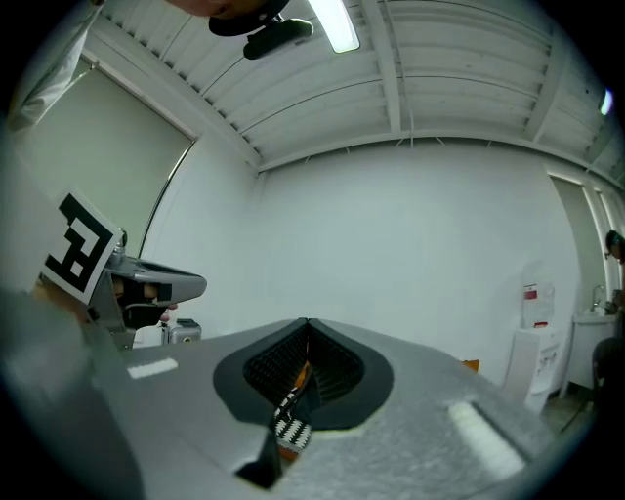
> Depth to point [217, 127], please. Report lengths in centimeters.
Its depth is about 128.8cm.
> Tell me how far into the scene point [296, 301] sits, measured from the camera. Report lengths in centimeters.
It's about 128.2cm away.
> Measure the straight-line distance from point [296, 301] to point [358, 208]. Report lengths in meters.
About 1.020m, straight-line.
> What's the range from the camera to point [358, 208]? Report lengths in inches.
51.0in.
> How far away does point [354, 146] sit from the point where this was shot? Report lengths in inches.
Somewhere near 61.1in.
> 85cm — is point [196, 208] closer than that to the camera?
No.
